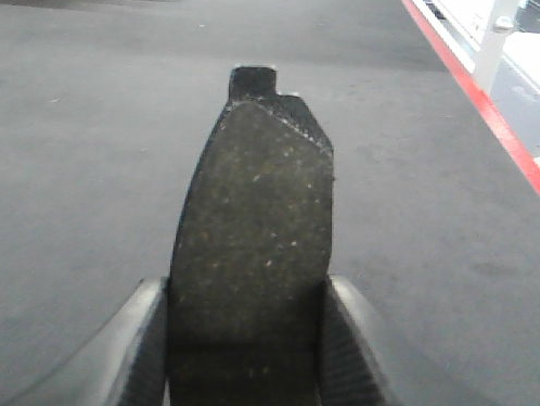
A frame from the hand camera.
viewer distance to the spot at [261, 85] (cm)	13.1
depth to the spot at [138, 225] (cm)	51.0
closer one (the spot at [474, 257], the spot at [213, 201])	spot at [213, 201]
the spot at [232, 81] vs the spot at [150, 238] closest	spot at [232, 81]
the spot at [454, 152] distance to camera (cm)	69.0
distance the spot at [474, 257] to the spot at [261, 85] (cm)	44.1
